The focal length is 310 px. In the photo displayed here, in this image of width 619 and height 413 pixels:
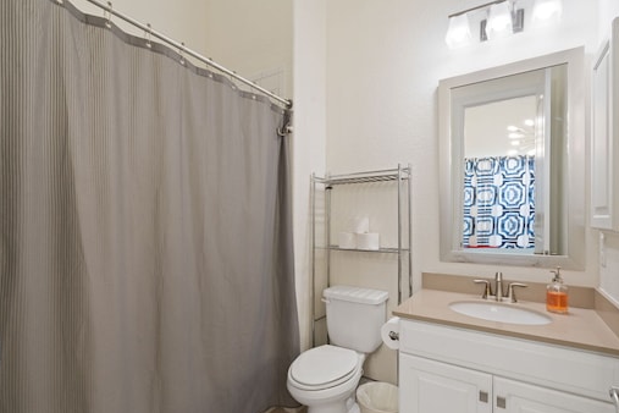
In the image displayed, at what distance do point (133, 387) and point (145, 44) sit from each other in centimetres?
135

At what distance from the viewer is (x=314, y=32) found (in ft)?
7.09

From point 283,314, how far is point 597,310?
1.54m

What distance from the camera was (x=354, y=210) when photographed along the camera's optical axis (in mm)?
2102

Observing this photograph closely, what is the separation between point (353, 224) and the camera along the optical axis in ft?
6.54

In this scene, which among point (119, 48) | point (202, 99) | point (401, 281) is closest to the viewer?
point (119, 48)

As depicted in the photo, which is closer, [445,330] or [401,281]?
[445,330]

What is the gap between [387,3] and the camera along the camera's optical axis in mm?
2017

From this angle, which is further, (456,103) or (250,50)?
(250,50)

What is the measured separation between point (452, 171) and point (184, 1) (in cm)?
225

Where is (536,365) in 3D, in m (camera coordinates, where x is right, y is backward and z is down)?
(0.81, -1.06, 0.57)

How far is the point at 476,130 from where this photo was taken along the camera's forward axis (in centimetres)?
170

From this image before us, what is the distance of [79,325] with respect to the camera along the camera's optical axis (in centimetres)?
101

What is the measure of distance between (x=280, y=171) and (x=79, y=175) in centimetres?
109

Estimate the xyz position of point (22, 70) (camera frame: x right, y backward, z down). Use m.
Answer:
(-0.85, -0.93, -0.40)

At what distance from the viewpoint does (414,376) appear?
129 centimetres

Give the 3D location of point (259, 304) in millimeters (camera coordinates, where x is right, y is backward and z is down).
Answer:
(-292, -1760, 576)

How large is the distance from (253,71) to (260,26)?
11.7 inches

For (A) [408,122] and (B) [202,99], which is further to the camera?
(A) [408,122]

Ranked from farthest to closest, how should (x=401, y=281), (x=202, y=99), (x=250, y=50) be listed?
(x=250, y=50) → (x=401, y=281) → (x=202, y=99)

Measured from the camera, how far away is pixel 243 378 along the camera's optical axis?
1.63m

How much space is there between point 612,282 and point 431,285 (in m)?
0.76

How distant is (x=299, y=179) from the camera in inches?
78.7
